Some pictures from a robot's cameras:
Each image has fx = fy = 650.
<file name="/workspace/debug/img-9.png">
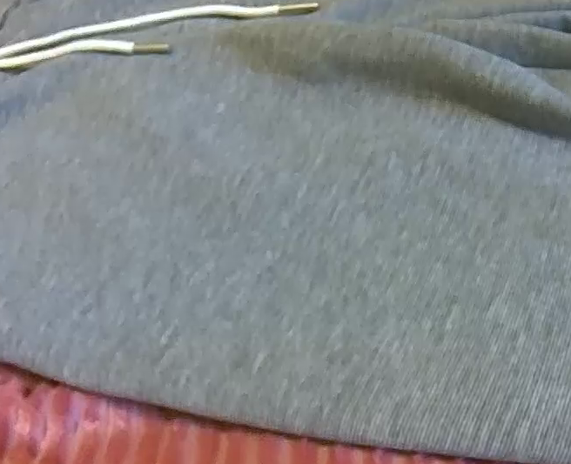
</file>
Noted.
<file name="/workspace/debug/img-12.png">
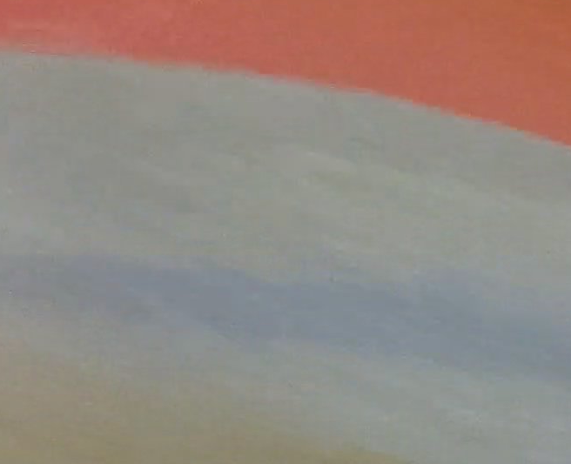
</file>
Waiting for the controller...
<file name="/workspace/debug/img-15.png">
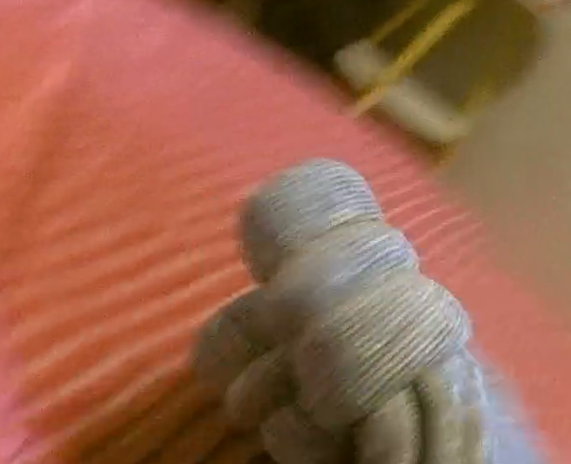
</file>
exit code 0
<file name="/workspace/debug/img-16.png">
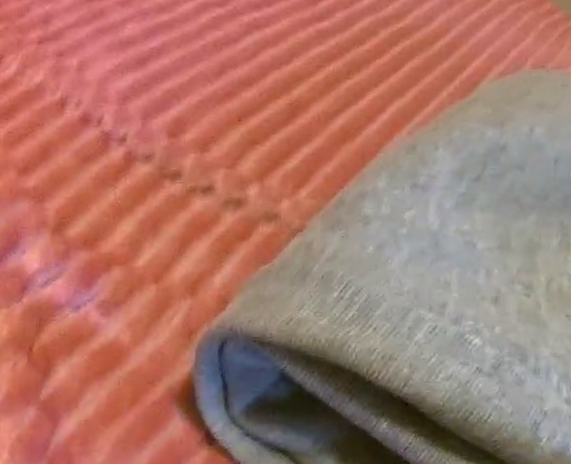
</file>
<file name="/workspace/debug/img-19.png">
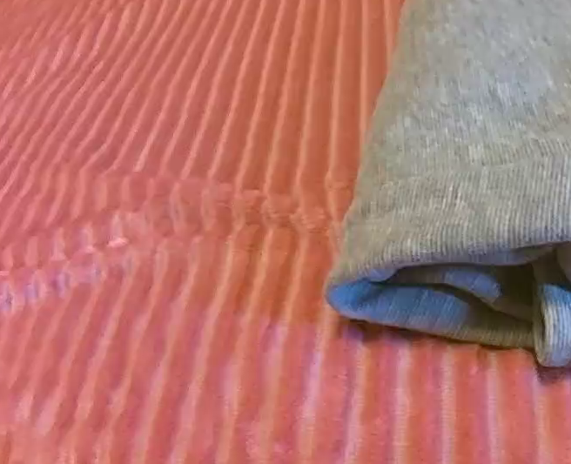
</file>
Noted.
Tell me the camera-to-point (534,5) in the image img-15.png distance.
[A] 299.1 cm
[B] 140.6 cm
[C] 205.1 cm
[B]
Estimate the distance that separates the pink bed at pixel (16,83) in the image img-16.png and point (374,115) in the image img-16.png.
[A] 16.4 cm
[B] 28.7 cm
[A]
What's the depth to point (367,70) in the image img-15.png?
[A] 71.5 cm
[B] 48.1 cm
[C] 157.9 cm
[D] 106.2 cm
[C]
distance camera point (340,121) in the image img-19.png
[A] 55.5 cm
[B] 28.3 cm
[B]
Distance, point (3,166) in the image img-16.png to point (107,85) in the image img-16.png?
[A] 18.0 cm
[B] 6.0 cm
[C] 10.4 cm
[B]
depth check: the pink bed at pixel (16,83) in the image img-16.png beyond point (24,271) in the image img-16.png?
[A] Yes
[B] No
[A]
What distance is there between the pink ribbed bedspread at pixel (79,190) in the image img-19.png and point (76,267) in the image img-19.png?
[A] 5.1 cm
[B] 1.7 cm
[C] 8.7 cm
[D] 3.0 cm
[A]
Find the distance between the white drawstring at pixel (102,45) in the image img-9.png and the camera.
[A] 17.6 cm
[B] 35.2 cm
[B]
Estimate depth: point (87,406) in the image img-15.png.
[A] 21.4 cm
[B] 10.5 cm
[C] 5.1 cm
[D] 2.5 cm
[A]
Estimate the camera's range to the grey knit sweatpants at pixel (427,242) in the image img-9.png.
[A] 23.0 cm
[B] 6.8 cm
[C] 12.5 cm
[A]
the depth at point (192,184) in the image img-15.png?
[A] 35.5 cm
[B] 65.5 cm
[A]
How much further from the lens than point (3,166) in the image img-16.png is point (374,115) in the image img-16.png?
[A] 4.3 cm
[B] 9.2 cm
[B]
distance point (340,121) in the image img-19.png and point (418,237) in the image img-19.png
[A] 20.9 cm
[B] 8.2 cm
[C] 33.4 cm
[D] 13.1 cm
[D]
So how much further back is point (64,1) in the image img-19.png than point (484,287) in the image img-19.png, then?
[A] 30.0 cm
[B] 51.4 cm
[A]
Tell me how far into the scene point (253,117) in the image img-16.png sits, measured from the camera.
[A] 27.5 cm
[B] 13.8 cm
[A]
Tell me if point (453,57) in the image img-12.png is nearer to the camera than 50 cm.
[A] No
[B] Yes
[B]
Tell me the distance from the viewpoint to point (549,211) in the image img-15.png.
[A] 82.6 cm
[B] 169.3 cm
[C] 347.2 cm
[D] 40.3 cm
[B]
